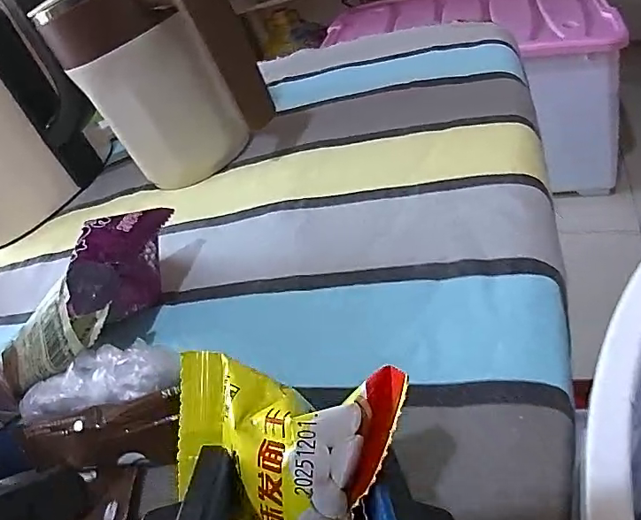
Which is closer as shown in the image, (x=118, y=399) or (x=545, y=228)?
(x=118, y=399)

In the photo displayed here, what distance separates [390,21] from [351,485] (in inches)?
39.33

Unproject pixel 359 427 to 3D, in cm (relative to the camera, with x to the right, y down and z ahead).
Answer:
(0.8, 3.3, 10.3)

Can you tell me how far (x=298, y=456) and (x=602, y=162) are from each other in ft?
3.02

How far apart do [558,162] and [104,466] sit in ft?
2.89

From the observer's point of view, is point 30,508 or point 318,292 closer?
point 30,508

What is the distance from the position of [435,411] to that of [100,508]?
116 mm

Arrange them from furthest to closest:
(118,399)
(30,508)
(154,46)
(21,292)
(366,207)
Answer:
(21,292)
(154,46)
(366,207)
(118,399)
(30,508)

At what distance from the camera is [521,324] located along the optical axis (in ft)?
0.54

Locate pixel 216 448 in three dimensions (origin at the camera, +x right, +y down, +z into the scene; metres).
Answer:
(-0.023, 0.041, 0.112)

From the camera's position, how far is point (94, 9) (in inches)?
9.32

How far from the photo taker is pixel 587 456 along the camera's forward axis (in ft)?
0.40

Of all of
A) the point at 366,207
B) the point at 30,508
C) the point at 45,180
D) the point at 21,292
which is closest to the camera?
the point at 30,508

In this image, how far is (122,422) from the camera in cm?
16.8

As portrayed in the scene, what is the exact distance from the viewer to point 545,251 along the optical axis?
0.19 m

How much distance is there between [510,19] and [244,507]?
908 millimetres

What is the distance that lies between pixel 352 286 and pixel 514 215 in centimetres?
7.0

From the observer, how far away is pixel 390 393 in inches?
4.09

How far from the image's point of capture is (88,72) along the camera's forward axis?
0.855 ft

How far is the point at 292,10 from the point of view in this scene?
1.19 metres

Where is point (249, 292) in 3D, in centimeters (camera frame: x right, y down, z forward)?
(-2.9, 1.3, 22.1)

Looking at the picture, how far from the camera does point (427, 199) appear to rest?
226 mm

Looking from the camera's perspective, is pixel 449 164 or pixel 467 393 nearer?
pixel 467 393
